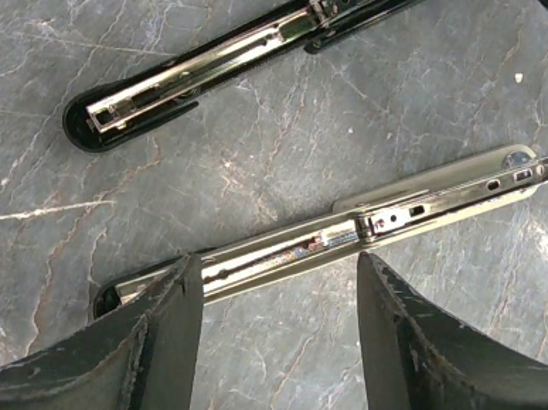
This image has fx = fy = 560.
What distance is the spot at (387,33) from the camera at? Answer in centimeters. Answer in JSON.
=> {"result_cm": 33.5}
Does the spot at (125,344) lie beyond 6.7 cm of the camera? Answer in JSON.
=> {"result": true}
Taking the spot at (169,112) as the reference, how far behind it is the spot at (353,171) in depth? Answer in centimeters. Answer in JSON.
=> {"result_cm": 5.4}
what is distance of the spot at (213,36) to the camera
Answer in centimeters. Answer in JSON.
=> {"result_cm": 29.7}
How far is the spot at (387,33) from the spot at (541,324)? Answer in centimeters. Answer in JSON.
=> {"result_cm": 21.9}
